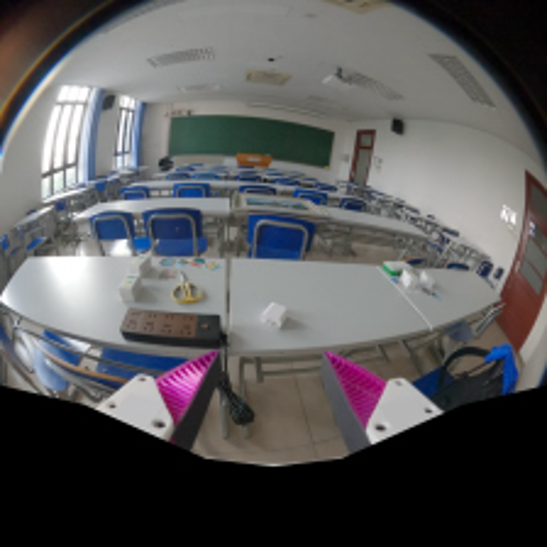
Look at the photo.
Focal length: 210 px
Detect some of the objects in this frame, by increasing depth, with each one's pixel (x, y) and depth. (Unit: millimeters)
1. brown power strip: [137, 326]; 369 mm
2. white box: [130, 284]; 460 mm
3. white box: [274, 313]; 489 mm
4. yellow scissors: [186, 291]; 532 mm
5. blue chair: [103, 225]; 1019 mm
6. blue chair: [172, 230]; 1166 mm
7. blue chair: [267, 235]; 1194 mm
8. blue chair: [140, 191]; 1658 mm
9. blue chair: [181, 189]; 1874 mm
10. blue chair: [316, 196]; 2105 mm
11. blue chair: [347, 203]; 2226 mm
12. black wall speaker: [396, 125]; 3784 mm
13. orange wooden podium: [242, 159]; 5060 mm
14. brown door: [365, 140]; 5545 mm
15. green chalkboard: [228, 135]; 5758 mm

